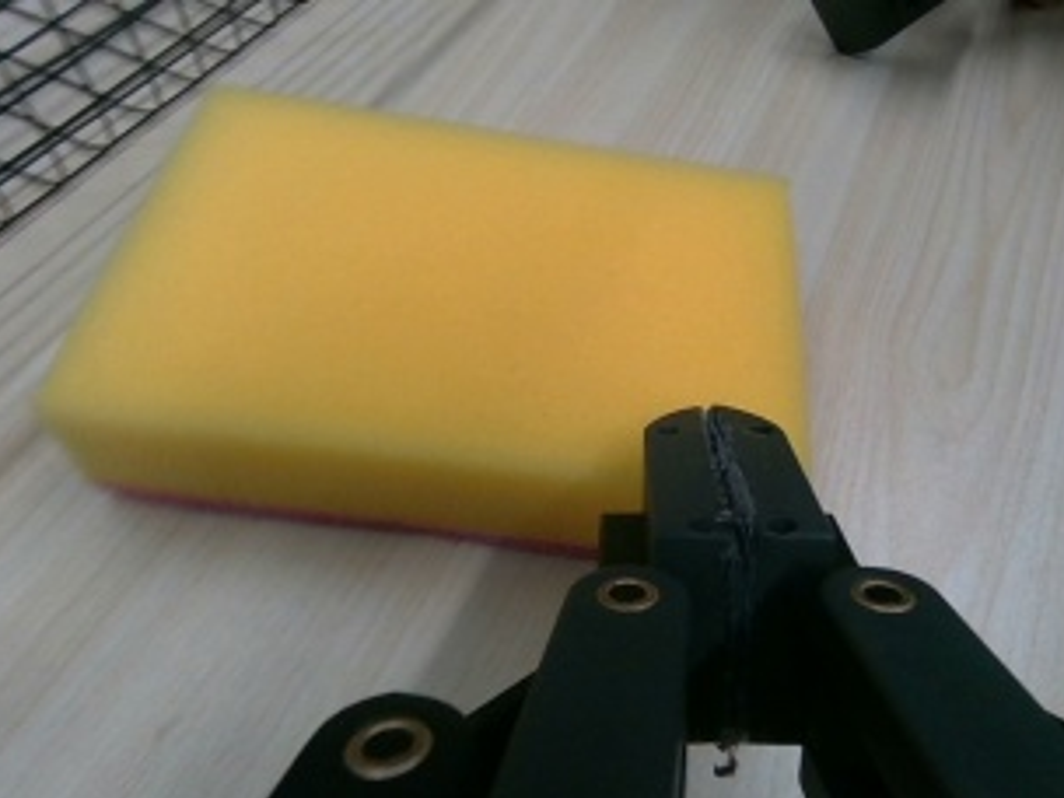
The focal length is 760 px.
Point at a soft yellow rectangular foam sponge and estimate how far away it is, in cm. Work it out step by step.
Pixel: (411, 306)
Edge pixels: (108, 278), (802, 392)
Size in pixels = sqrt((802 - 108)^2 + (392 - 278)^2) = 703 px
Physical size: about 11.4 cm
Distance from the camera = focal length * physical size / size in pixels = 760 * 11.4 / 703 = 12.3 cm
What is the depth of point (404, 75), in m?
0.190
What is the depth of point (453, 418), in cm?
11.7
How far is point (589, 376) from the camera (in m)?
0.127
